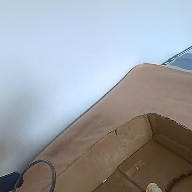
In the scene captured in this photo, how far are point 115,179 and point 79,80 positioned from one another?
0.856 feet

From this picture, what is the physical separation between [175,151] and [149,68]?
30.5cm

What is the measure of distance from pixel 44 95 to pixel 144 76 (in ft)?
0.85

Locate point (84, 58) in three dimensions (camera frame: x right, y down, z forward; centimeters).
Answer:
(-3.1, -9.0, 46.7)

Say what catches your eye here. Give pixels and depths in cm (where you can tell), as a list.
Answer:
- bangle (33, 187)
- box (188, 138): 24.0 cm

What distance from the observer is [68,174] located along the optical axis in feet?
0.85

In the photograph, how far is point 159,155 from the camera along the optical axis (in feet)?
0.94

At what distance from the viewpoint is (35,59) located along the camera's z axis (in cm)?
39.9

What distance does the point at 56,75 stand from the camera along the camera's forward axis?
43.5 centimetres

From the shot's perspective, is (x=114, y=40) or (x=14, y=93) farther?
(x=114, y=40)

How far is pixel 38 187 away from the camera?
33.4 cm

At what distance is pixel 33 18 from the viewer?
0.37 m

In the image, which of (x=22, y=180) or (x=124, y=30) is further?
(x=124, y=30)

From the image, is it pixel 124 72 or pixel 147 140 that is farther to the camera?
pixel 124 72

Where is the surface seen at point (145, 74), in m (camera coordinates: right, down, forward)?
(0.129, -0.060, 0.513)

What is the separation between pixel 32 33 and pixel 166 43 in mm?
437

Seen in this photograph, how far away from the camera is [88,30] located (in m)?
0.45

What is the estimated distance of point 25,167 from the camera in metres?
0.42
